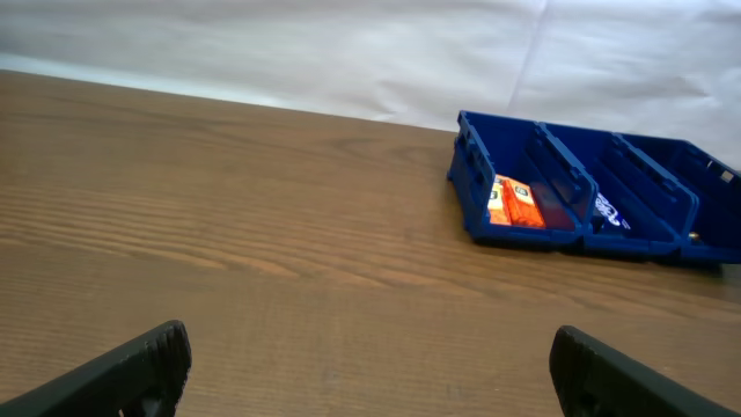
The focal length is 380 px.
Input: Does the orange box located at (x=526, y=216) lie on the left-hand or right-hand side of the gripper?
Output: Right.
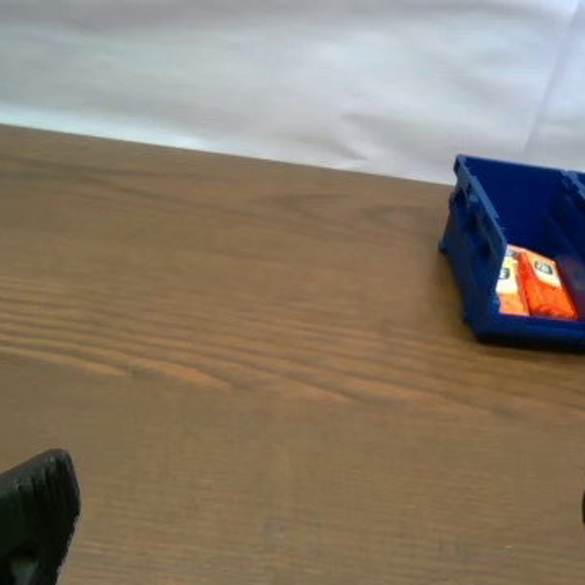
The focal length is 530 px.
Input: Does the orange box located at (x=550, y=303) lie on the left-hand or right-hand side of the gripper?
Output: Right.
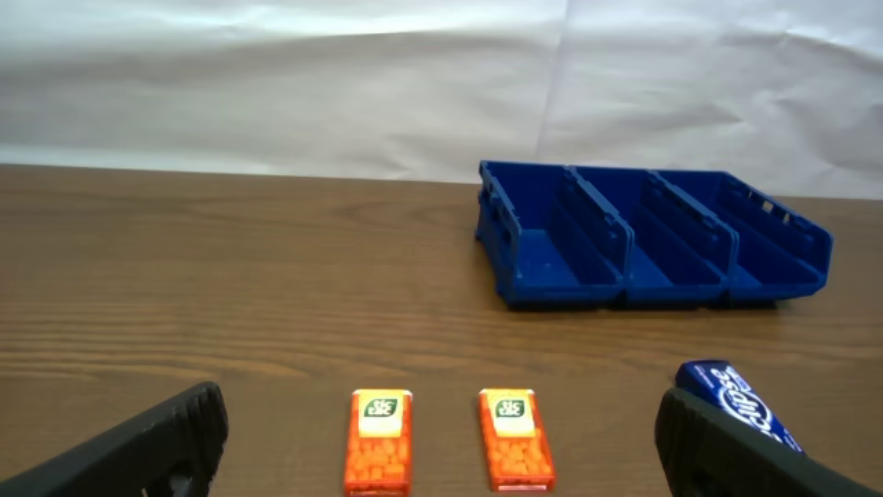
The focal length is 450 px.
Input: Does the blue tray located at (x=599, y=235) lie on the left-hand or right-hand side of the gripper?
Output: Right.
